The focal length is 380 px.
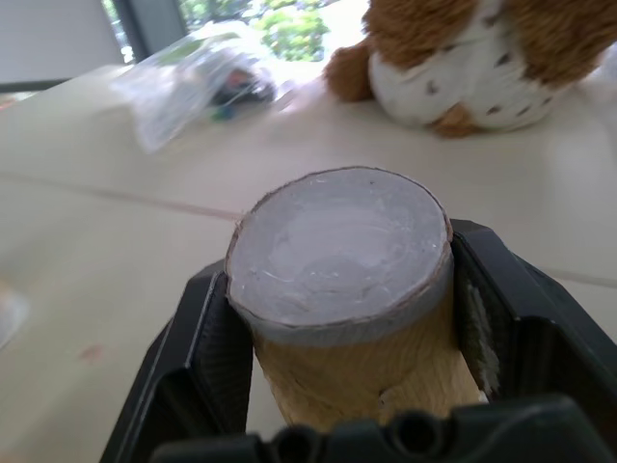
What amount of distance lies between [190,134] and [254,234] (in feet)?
1.25

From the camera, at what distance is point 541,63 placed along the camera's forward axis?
27.8 centimetres

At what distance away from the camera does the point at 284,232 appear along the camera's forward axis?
8.5 centimetres

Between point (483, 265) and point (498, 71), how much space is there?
28.5 centimetres

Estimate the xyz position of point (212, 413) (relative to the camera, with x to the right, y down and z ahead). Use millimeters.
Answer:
(-15, 31, 64)

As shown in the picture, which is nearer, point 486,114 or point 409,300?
point 409,300

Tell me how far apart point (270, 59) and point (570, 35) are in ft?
1.13

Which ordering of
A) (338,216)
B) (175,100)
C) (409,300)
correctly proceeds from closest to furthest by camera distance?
(409,300), (338,216), (175,100)

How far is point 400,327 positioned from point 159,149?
397 millimetres

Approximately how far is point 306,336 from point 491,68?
302mm

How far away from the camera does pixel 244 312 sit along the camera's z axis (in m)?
0.07

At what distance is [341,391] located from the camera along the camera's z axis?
74mm

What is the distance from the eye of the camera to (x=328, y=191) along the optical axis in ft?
0.30

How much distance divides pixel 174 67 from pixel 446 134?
0.35m

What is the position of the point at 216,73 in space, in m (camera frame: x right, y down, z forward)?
(-0.102, -0.185, 0.446)

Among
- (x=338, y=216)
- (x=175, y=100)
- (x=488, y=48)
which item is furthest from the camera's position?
(x=175, y=100)

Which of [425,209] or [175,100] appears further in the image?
[175,100]

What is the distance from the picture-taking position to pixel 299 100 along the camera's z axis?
18.93 inches

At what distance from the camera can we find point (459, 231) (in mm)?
78

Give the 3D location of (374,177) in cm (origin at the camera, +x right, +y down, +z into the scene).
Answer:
(1.7, -1.3, 9.2)

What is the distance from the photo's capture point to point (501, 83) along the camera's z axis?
0.971ft

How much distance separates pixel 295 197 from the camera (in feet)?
0.30

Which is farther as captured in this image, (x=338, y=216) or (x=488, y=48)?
(x=488, y=48)
